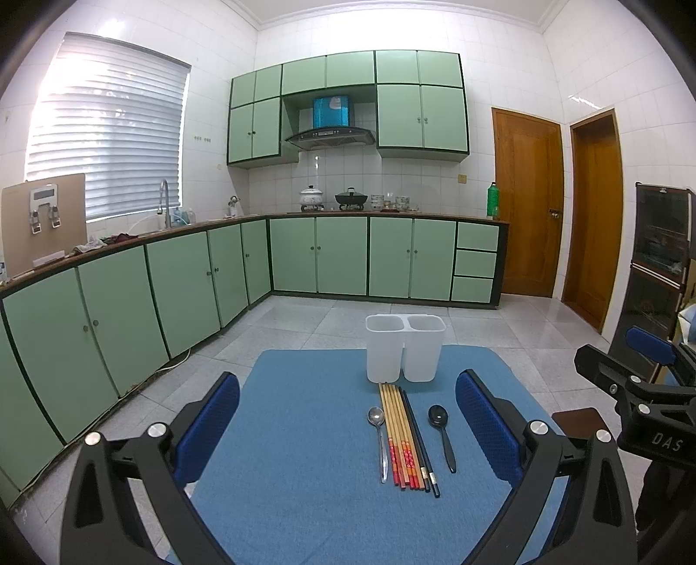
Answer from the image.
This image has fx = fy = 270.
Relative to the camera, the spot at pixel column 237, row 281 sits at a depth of 1922 mm.
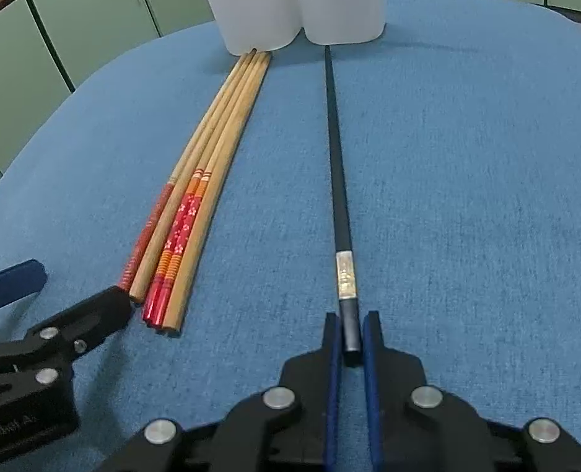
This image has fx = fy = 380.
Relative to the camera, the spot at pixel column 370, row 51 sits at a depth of 255 mm.
